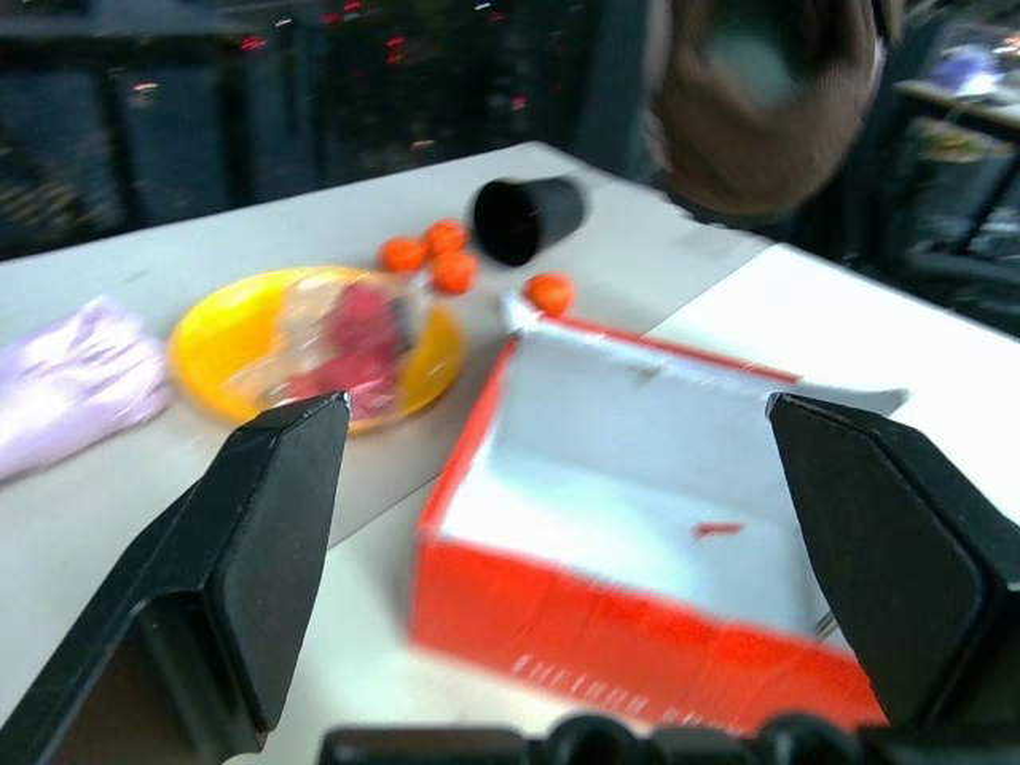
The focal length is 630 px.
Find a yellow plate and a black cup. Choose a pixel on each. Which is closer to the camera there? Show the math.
Yellow plate: at (225, 333), depth ≈ 43.8 cm
Black cup: at (507, 231), depth ≈ 62.5 cm
Comparison: 43.8 < 62.5
Answer: yellow plate
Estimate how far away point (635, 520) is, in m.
0.35
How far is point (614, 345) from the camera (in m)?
0.33
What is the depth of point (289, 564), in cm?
7.5
